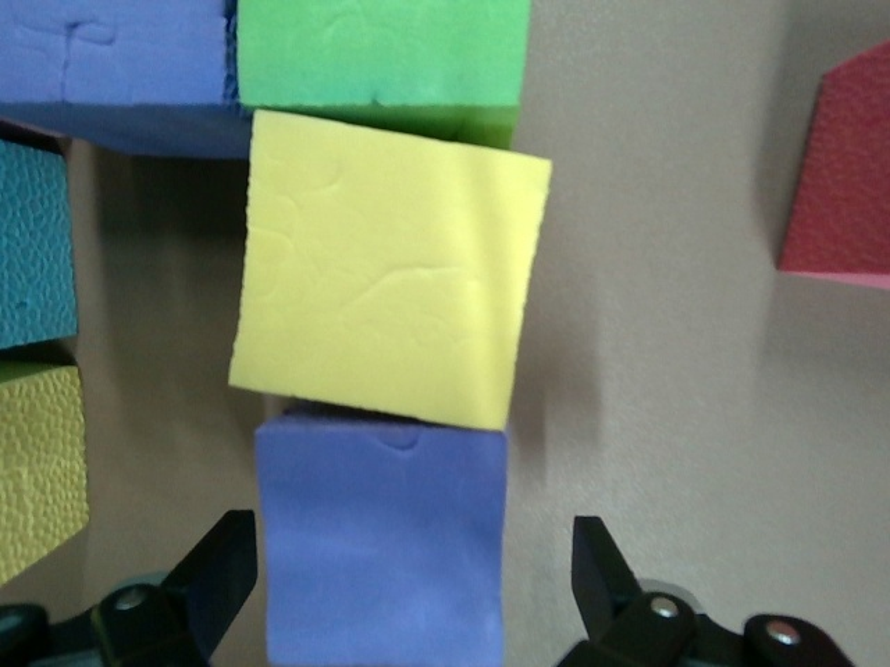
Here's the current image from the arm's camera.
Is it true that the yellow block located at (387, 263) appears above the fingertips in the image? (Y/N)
Y
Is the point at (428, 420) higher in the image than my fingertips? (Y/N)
Y
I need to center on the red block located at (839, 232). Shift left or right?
right
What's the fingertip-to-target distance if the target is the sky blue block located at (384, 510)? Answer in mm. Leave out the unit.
47
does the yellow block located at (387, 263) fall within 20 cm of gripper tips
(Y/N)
Y
